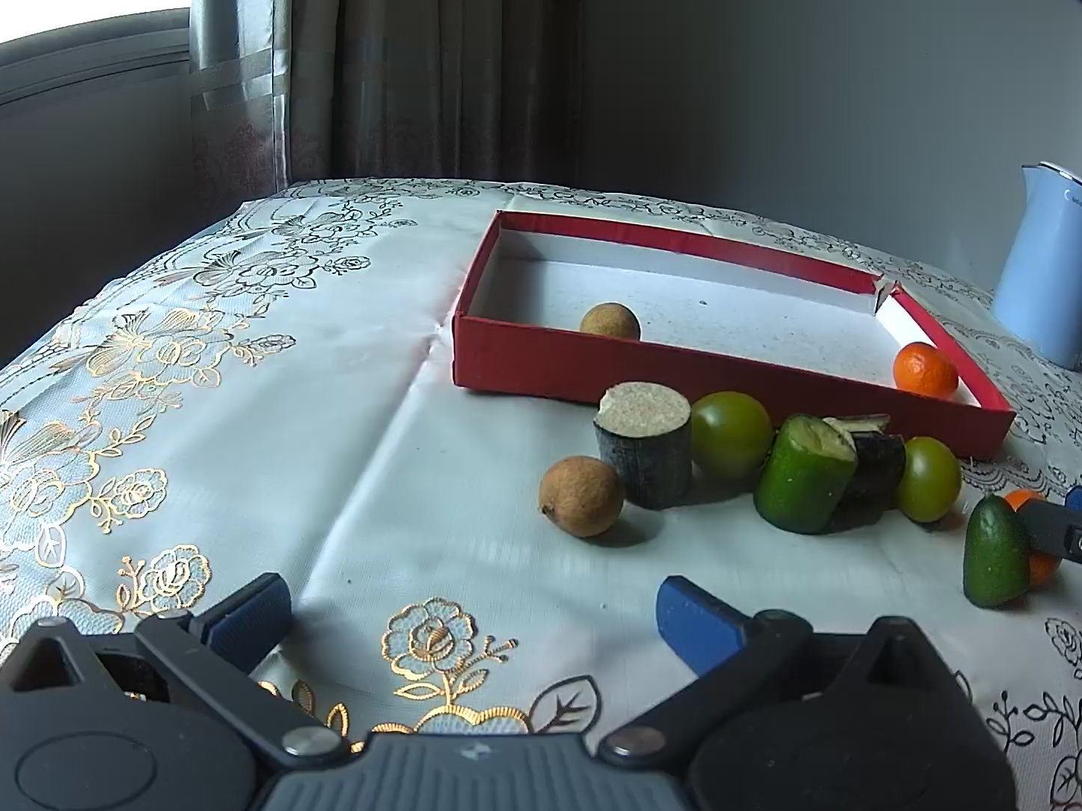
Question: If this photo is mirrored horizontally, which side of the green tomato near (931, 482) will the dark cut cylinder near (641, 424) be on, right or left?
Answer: right

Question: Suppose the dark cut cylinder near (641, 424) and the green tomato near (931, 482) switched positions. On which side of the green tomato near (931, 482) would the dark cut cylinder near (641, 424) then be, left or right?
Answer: right

